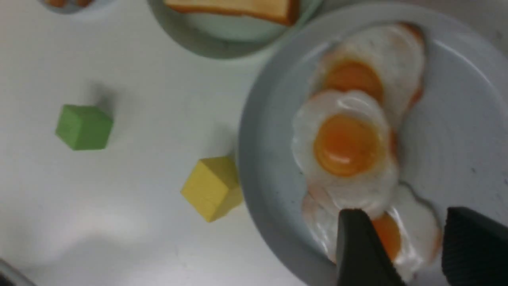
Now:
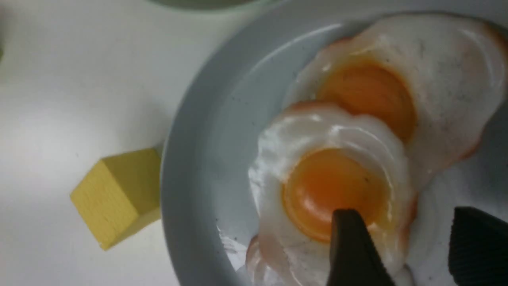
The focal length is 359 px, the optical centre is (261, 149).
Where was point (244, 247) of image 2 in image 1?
[300, 204]
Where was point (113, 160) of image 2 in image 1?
[207, 160]
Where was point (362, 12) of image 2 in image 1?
[336, 36]
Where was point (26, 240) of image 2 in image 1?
[142, 255]
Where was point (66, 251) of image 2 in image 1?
[174, 252]
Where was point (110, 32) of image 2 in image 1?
[187, 90]
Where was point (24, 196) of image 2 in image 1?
[137, 221]
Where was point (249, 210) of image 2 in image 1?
[297, 177]
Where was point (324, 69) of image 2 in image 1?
[322, 72]
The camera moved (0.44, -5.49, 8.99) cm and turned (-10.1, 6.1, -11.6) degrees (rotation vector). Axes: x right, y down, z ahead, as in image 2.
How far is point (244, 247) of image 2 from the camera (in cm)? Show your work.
Match in image 1: (300, 204)
Lens distortion: small
With the camera's turn undone = (300, 204) rotated by (10.1, -6.1, 11.6) degrees = (256, 143)
Shift in y = 143 - 247 = -104 px
Pixels from centre = 143 - 149 = -6 px
Depth = (focal length * move down - pixels from centre * move ahead) / shift = (359 * (-5.49) - (-6) * 8.99) / (-104) = (-1970.91 - (-53.94)) / (-104) = -1916.97 / (-104) = 18.4 cm
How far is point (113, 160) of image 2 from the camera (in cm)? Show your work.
Match in image 1: (207, 160)
Lens distortion: small
With the camera's turn undone = (207, 160) rotated by (10.1, -6.1, 11.6) degrees = (172, 81)
Shift in y = 81 - 160 = -79 px
Pixels from centre = 81 - 149 = -68 px
Depth = (focal length * move down - pixels from centre * move ahead) / shift = (359 * (-5.49) - (-68) * 8.99) / (-79) = (-1970.91 - (-611.32)) / (-79) = -1359.59 / (-79) = 17.2 cm
